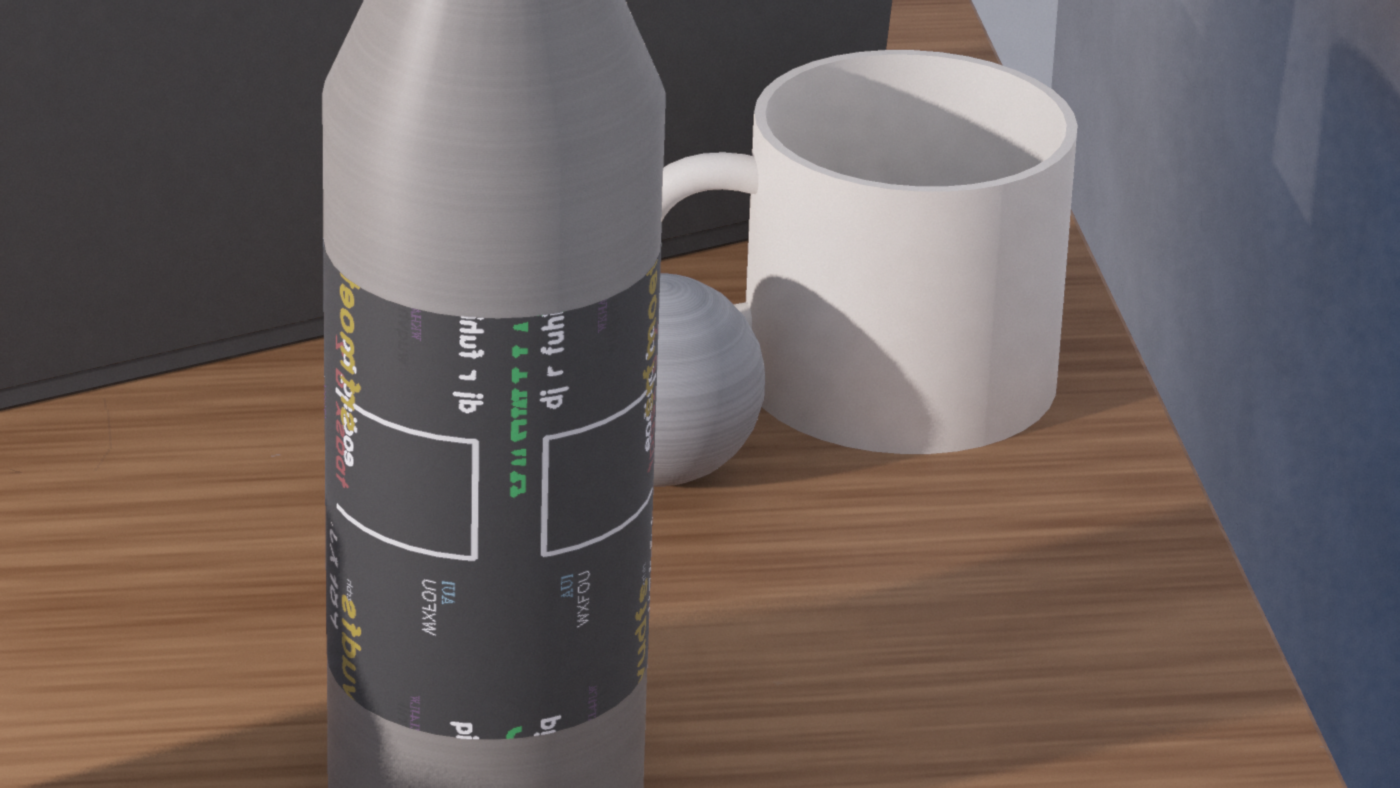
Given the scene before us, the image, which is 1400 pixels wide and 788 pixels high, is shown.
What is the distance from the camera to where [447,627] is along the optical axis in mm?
1056

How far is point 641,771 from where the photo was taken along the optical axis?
111.2cm

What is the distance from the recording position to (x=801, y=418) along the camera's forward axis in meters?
1.28

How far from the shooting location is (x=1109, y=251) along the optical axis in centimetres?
173.0

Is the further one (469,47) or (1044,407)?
(1044,407)

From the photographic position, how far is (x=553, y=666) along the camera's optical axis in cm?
106.4

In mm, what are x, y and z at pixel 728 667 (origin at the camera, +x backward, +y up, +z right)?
(-1174, -69, 7)

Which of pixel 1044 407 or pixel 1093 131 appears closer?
pixel 1044 407

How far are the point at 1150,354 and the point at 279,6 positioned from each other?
51.8cm

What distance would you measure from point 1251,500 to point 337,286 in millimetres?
577

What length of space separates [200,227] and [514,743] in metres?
0.26

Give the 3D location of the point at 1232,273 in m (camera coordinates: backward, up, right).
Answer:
(-1.557, 0.040, 0.178)

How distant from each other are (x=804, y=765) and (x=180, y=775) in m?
0.15

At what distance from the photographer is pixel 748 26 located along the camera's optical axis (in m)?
1.33

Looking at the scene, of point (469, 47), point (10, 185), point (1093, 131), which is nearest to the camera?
point (469, 47)

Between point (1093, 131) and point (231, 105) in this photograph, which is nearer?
point (231, 105)

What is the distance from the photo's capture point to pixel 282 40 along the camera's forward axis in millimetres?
1251

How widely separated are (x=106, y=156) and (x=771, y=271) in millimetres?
182

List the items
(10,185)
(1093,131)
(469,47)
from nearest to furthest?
(469,47) → (10,185) → (1093,131)

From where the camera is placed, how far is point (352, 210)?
102.0 centimetres

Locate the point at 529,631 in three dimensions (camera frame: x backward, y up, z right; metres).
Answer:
(-1.057, -0.054, -0.039)

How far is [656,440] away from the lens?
48.07 inches

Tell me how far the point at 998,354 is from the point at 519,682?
247 mm
